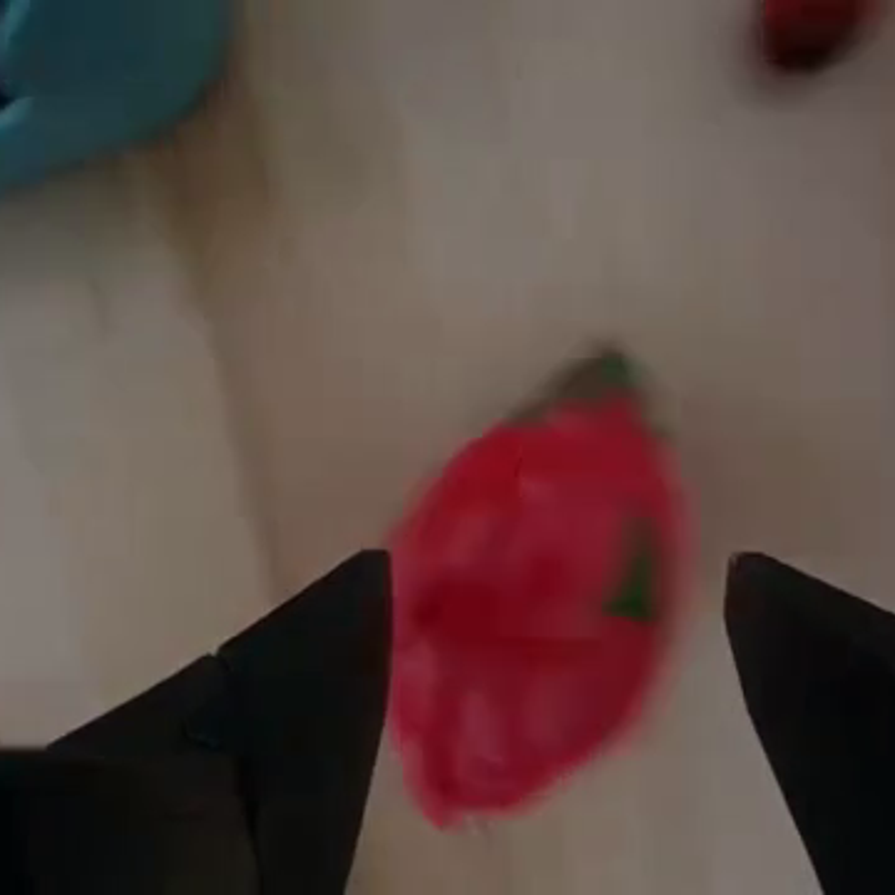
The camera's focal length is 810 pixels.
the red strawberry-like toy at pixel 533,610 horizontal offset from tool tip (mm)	4 to the left
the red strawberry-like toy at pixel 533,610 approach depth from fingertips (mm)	6
